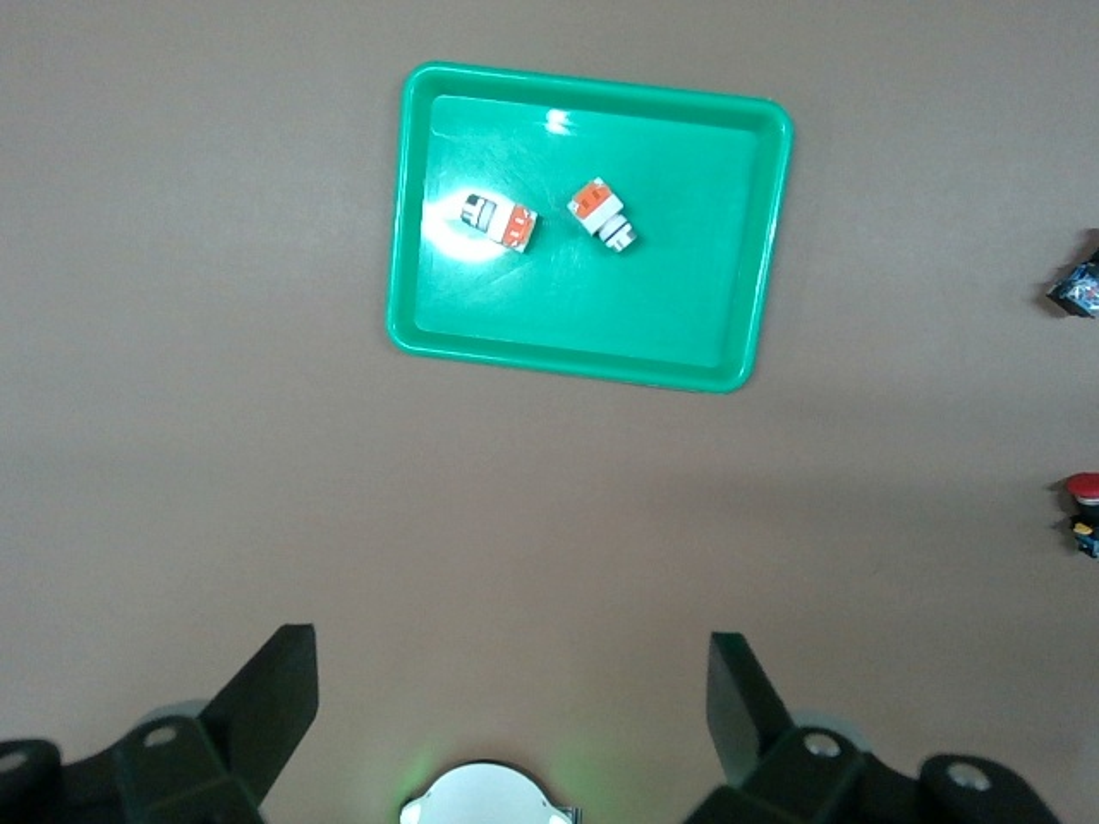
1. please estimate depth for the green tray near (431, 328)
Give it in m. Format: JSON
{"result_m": 0.63}
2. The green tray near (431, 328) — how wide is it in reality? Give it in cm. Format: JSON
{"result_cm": 34}
